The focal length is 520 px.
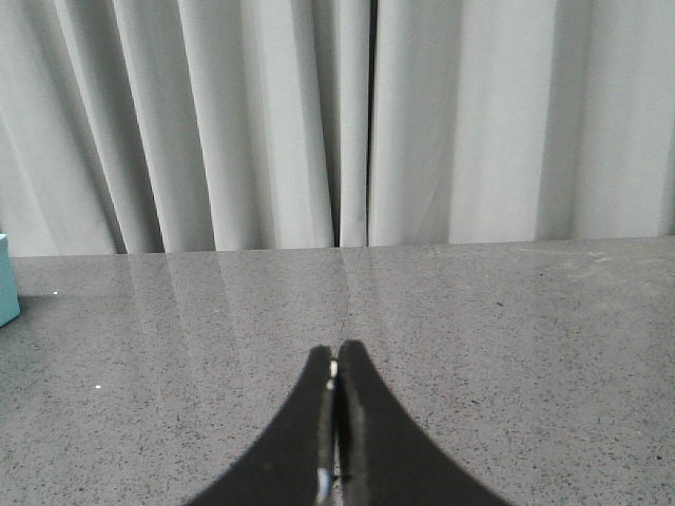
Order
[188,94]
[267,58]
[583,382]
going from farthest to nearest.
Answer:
[188,94] → [267,58] → [583,382]

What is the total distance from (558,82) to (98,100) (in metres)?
0.628

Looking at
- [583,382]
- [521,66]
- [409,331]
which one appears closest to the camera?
[583,382]

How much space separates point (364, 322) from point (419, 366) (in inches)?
3.97

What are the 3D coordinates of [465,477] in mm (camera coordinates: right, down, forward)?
(17, 30, 66)

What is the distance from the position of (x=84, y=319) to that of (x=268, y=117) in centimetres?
35.4

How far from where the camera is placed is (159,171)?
0.789 meters

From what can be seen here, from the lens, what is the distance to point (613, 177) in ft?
2.309

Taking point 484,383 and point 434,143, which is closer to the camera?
point 484,383

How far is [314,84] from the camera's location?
2.309 feet

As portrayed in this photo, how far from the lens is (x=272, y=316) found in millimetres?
586

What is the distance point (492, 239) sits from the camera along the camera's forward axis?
29.69 inches

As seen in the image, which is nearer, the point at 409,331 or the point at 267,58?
the point at 409,331

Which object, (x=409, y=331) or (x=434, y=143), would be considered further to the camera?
(x=434, y=143)

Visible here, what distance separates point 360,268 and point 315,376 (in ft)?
1.970

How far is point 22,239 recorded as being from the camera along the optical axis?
2.811 ft

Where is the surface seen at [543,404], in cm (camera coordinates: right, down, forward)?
(16.4, 12.8, 41.0)

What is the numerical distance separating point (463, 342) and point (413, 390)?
0.092 metres

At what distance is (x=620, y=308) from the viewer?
21.16 inches

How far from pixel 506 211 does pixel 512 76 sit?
18.1 cm

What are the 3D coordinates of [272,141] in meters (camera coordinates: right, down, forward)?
(-0.088, -0.141, 0.742)

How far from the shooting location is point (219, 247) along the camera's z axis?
81.4 cm

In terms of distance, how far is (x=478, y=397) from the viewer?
0.424 metres
